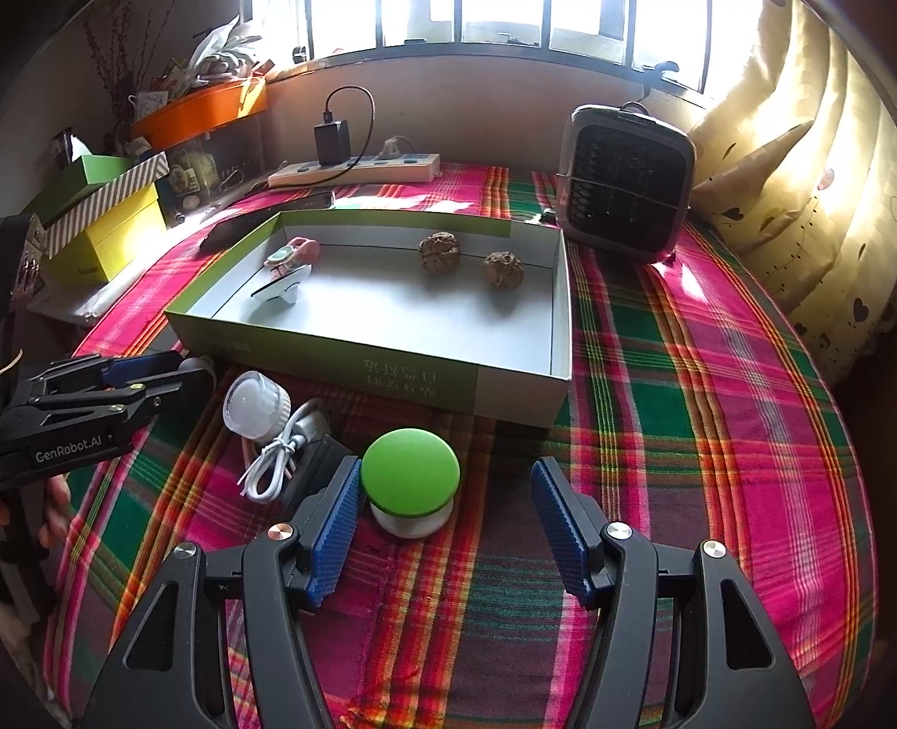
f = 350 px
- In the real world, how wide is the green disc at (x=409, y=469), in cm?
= 3.2
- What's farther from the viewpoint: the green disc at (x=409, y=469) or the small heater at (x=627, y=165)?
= small heater
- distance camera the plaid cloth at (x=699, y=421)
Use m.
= 0.155
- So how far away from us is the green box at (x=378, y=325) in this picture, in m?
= 0.202
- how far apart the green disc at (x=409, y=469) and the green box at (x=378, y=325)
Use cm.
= 11.3
